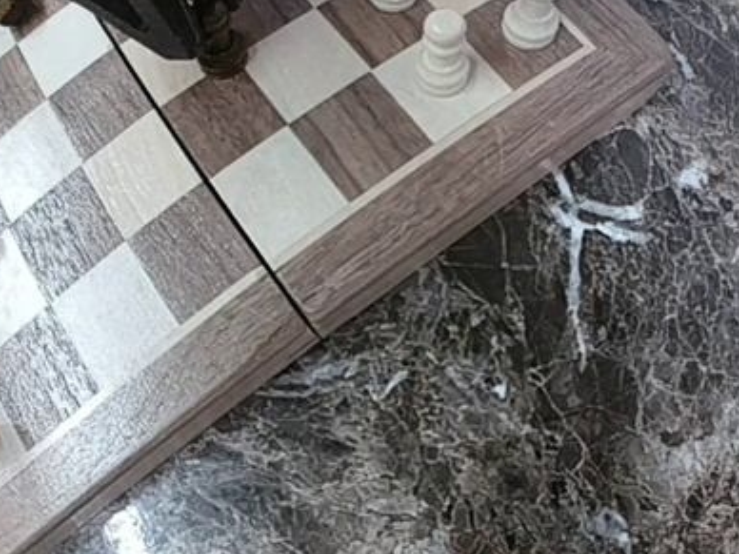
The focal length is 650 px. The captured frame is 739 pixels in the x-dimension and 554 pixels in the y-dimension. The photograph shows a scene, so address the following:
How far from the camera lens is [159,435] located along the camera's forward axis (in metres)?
0.17

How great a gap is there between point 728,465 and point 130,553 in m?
0.19

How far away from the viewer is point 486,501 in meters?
0.18

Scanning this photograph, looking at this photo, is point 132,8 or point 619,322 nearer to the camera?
point 132,8

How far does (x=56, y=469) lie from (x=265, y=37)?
142 mm

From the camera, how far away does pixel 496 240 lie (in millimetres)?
201

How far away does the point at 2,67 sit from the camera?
19.7 centimetres

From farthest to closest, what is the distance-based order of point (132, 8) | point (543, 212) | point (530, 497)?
1. point (543, 212)
2. point (530, 497)
3. point (132, 8)

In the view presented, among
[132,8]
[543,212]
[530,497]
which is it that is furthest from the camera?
[543,212]

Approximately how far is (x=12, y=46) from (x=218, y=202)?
0.10 metres

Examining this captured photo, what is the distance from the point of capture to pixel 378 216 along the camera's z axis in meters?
0.18

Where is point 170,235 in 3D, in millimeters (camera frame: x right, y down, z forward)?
(-56, -12, 178)

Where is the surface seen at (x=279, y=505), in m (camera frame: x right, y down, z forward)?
(-0.028, 0.067, 0.185)

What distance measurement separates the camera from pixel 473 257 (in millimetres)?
200

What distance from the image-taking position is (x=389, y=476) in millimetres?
185

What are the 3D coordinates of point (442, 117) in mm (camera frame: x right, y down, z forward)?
(21, -46, 183)

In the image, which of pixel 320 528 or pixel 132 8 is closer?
pixel 132 8

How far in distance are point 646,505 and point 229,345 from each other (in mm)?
132

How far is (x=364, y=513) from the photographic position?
0.18 meters

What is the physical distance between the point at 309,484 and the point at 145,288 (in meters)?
0.07

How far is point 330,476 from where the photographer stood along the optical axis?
0.19m

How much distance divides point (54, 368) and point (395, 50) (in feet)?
0.45
